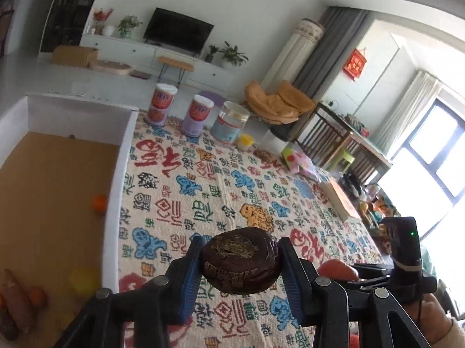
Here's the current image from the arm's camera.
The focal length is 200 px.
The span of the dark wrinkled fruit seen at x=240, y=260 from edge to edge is 4.0 centimetres.
